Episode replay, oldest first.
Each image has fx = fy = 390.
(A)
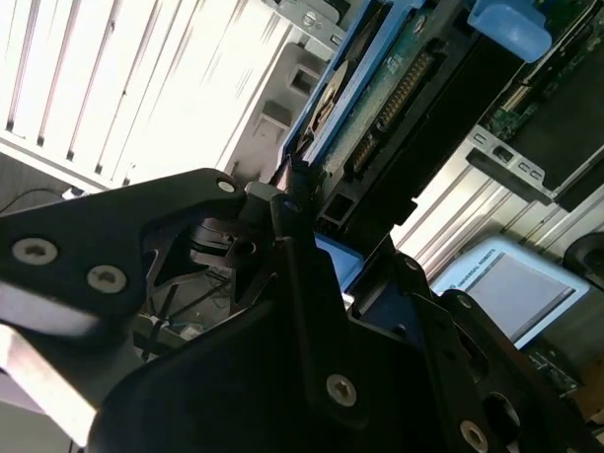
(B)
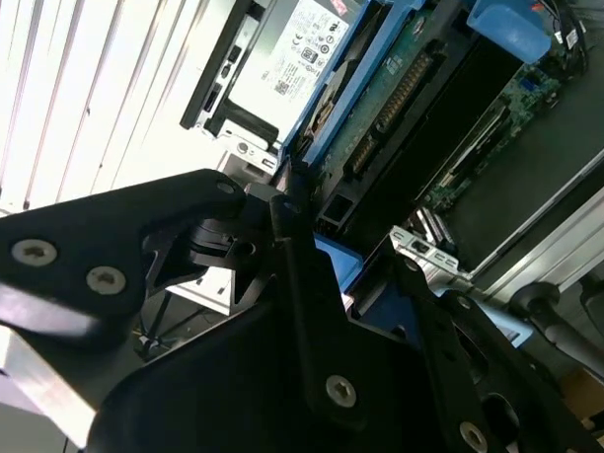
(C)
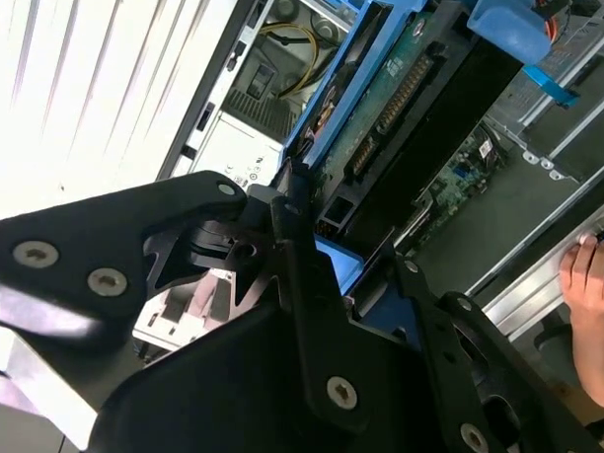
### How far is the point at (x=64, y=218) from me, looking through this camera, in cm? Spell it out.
Seven centimetres.

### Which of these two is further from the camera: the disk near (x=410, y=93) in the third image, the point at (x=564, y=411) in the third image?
The disk near (x=410, y=93) in the third image.

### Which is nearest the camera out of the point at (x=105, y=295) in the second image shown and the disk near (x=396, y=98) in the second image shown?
The point at (x=105, y=295) in the second image shown.

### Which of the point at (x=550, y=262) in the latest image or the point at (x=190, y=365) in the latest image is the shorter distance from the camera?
The point at (x=190, y=365) in the latest image.

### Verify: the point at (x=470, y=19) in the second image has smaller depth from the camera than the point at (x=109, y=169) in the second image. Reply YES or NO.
YES.

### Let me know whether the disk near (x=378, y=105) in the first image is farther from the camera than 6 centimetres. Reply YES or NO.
YES.

